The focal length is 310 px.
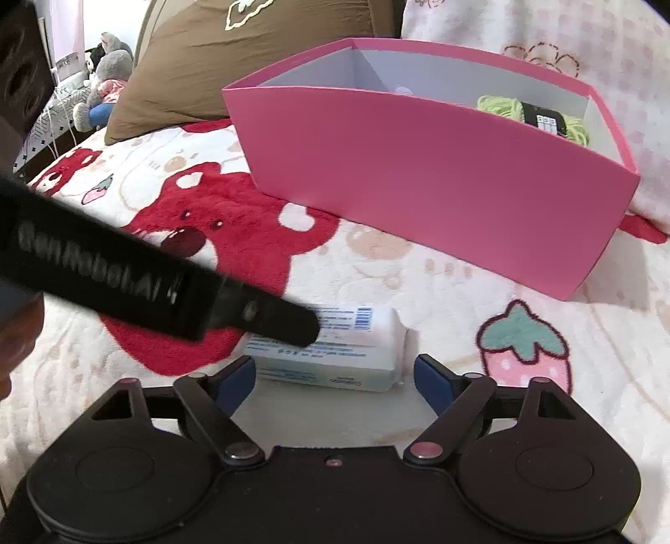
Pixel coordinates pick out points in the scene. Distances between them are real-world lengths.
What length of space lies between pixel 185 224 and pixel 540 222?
28.4 centimetres

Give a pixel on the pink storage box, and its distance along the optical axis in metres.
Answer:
(418,176), 0.174 metres

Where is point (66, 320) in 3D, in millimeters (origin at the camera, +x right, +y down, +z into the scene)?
(-241, 27, 204)

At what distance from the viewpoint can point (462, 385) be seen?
0.310ft

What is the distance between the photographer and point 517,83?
0.225 metres

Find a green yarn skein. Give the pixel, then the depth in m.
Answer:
[532,114], 0.200 m

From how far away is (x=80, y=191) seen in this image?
1.277ft

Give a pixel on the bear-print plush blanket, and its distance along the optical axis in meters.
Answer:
[440,301], 0.188 meters

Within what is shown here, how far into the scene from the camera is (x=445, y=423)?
0.214 ft

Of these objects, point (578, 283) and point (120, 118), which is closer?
point (578, 283)

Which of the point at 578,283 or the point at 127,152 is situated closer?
the point at 578,283

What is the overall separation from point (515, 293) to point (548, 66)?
0.271 metres

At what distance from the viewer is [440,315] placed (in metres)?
0.182

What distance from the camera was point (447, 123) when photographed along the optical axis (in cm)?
13.6

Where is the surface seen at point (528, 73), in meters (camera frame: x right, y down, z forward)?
(0.197, -0.218, 0.210)

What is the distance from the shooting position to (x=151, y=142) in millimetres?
450

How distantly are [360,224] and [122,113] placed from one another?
0.609 meters

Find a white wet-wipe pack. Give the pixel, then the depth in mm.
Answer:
(330, 349), 133 mm

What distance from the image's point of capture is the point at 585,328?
0.154 meters

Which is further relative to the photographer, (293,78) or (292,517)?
(293,78)

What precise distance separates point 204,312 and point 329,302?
12.0 cm
